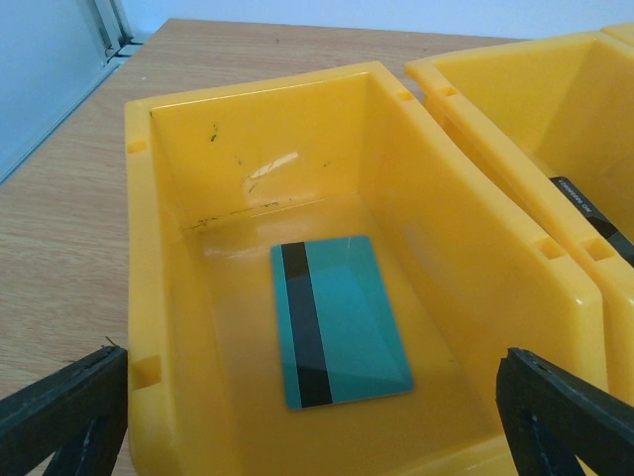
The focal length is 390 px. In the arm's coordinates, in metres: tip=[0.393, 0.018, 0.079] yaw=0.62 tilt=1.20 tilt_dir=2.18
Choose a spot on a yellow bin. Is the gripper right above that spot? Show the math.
Yellow bin: at (243, 169)
Where the gripper would land: (312, 447)
Error right in the picture ≈ -0.037 m
Error up in the picture ≈ 0.115 m
Picture right, in the arm's axes = (cos(yaw), sin(yaw)) = (cos(0.62), sin(0.62)) = (0.814, 0.581)
Picture up, in the arm's axes = (-sin(yaw), cos(yaw)) = (-0.581, 0.814)
Move = error right × picture right + error up × picture up = -0.037 × (0.814, 0.581) + 0.115 × (-0.581, 0.814) = (-0.097, 0.072) m
Target = tip + move = (0.393, 0.018) + (-0.097, 0.072) = (0.296, 0.090) m
Length of the move = √((-0.097)² + 0.072²) = 0.121 m
Lined up (within 0.02 m)? 0.121 ≥ 0.02, so no
